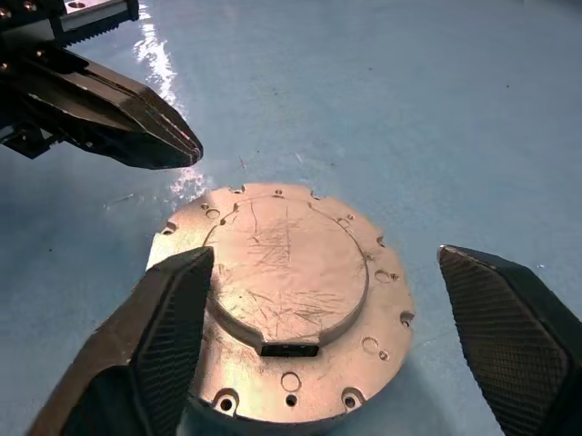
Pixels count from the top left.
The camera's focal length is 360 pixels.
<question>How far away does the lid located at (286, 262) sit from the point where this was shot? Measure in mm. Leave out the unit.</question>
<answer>116</answer>
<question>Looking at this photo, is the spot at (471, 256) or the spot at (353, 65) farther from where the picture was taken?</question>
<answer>spot at (353, 65)</answer>
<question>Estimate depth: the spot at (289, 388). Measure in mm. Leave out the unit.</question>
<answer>97</answer>
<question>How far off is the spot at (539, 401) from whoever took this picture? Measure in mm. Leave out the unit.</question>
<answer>63</answer>
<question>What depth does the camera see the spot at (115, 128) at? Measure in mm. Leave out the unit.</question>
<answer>126</answer>
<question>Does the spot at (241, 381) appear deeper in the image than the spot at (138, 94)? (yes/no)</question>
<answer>No</answer>
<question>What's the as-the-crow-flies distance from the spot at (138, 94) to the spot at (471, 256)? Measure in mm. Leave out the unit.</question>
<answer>123</answer>
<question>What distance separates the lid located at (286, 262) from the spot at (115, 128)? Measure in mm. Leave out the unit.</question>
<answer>76</answer>
